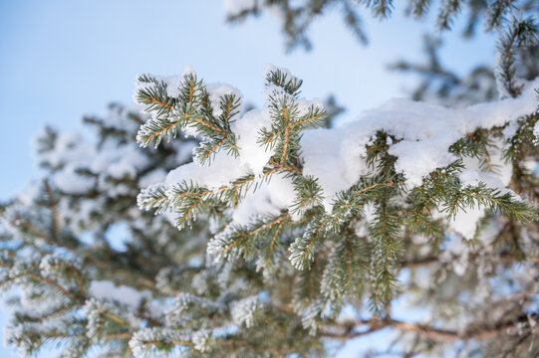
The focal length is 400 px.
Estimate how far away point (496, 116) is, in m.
0.545
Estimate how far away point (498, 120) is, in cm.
54.4
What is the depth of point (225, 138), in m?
0.432
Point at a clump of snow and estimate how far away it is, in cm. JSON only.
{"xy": [349, 151], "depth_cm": 49.9}
